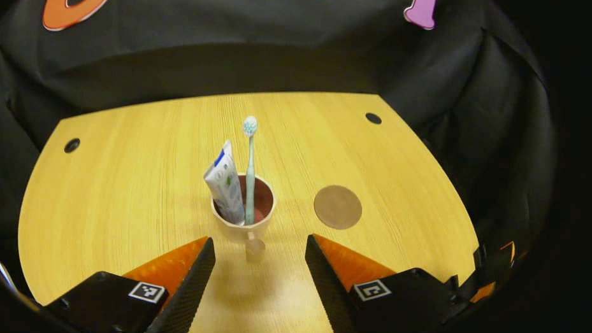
Prompt: Please tell me the depth of the point at 271,310 as seen from the camera.
Response: About 220 millimetres

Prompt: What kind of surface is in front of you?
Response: It's a light, yellowish wood-grain tabletop with dark fabric around it.

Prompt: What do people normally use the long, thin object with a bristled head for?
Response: It's normally used for brushing teeth.

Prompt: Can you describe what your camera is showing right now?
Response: My two gripper fingers are reaching over a table where a cup holds a toothbrush and a tube, with a flat brown disc beside it.

